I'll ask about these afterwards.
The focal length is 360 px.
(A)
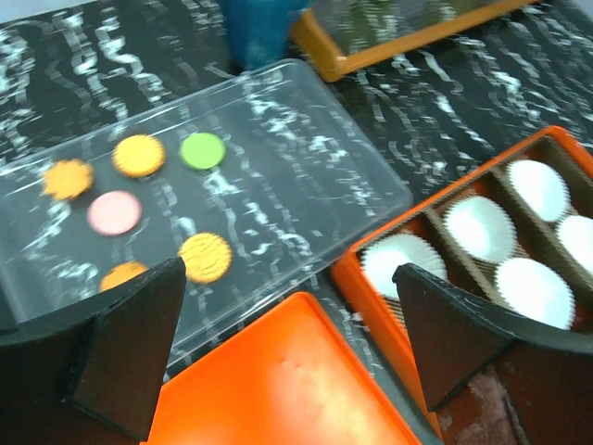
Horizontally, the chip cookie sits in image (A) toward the left.
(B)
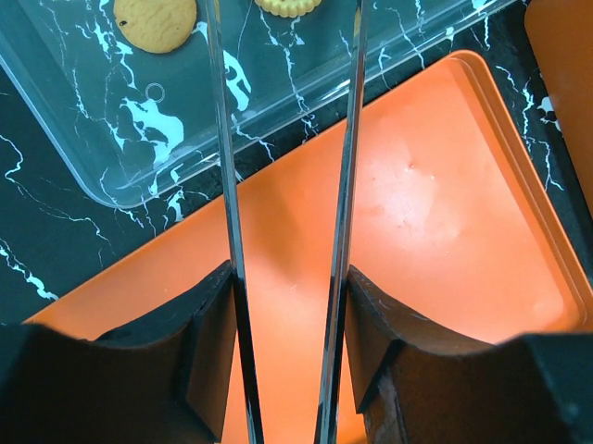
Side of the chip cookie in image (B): left.
